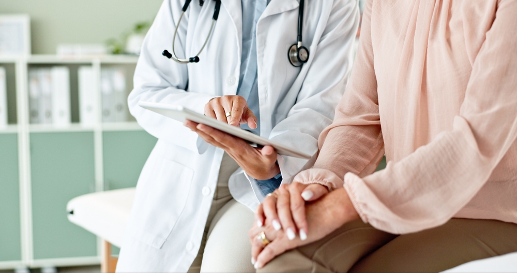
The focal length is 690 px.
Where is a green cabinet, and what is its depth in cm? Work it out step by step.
Location: (58, 189)
Edge pixels: (59, 257), (61, 133)
Span in pixels = sqrt((61 - 59)^2 + (257 - 133)^2) = 124 px
True span ≈ 65.1 cm
Distance from the camera = focal length * true span / span in pixels = 690 * 65.1 / 124 = 362.2 cm
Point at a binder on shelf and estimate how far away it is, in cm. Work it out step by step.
Location: (87, 95)
Edge pixels: (86, 66), (88, 125)
Span in pixels = sqrt((88 - 86)^2 + (125 - 66)^2) = 59 px
True span ≈ 31.2 cm
Distance from the camera = focal length * true span / span in pixels = 690 * 31.2 / 59 = 364.9 cm
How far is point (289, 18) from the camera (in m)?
2.040
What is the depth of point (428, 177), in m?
1.419
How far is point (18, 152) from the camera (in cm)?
355.9
